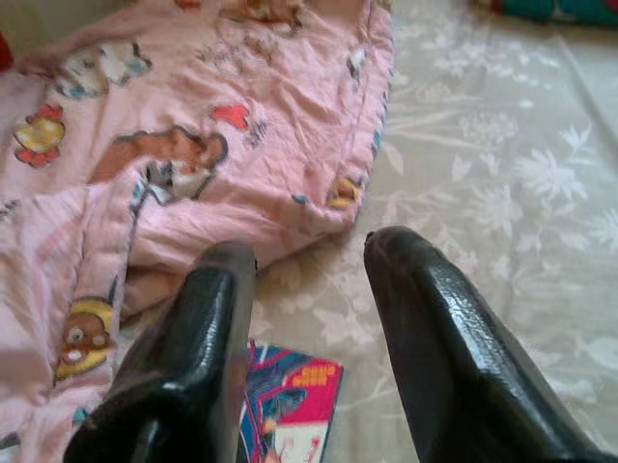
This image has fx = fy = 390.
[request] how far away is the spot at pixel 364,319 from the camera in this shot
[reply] 36.0 centimetres.
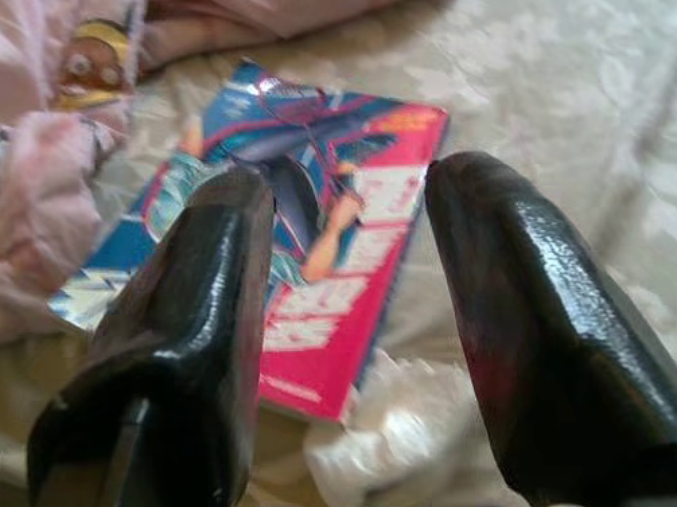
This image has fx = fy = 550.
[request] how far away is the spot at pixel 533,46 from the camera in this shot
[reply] 36.4 centimetres.
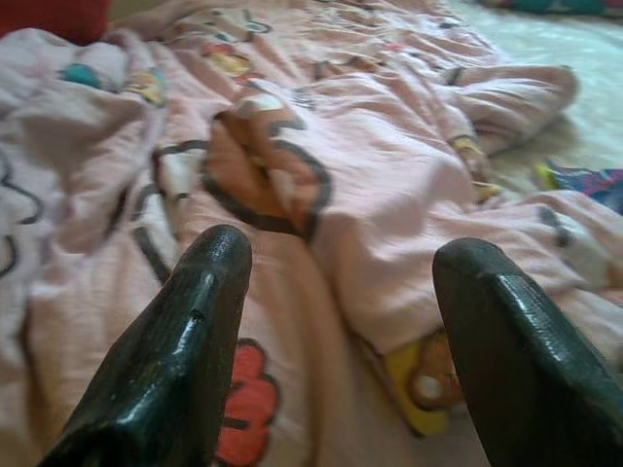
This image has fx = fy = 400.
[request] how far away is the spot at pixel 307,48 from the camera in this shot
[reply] 58.0 centimetres.
